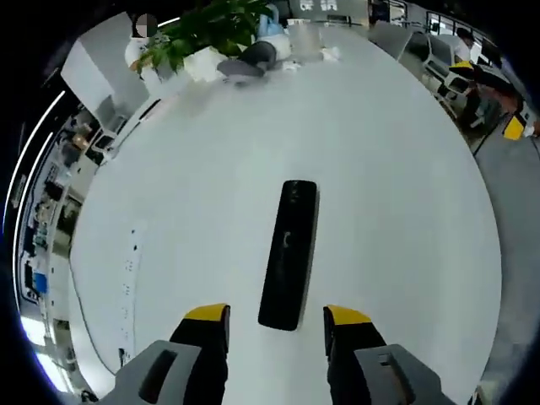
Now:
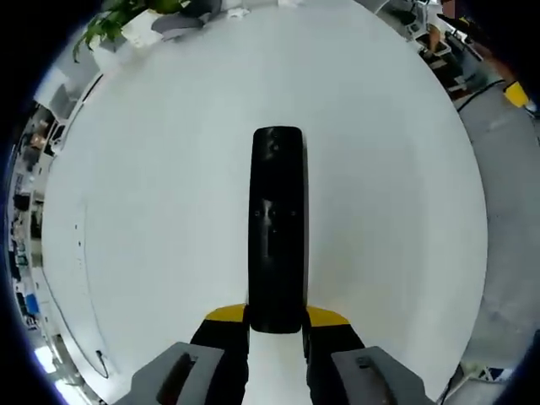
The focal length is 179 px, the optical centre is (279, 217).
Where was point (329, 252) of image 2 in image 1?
[379, 273]
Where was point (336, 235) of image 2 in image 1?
[384, 261]
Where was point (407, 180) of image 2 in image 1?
[433, 220]
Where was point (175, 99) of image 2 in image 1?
[254, 144]
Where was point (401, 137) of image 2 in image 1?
[429, 187]
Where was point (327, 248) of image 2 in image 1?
[378, 270]
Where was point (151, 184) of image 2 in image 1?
[236, 212]
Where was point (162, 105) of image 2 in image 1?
[241, 146]
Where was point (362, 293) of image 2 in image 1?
[401, 305]
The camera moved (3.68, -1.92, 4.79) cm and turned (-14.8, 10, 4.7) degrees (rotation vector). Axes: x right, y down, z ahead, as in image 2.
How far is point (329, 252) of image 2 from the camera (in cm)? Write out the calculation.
In image 1: (379, 273)
Lens distortion: too large to triangulate
Estimated depth ≈ 12.5 cm
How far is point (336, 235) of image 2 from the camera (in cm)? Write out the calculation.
In image 1: (384, 261)
Lens distortion: too large to triangulate
Estimated depth ≈ 12.6 cm
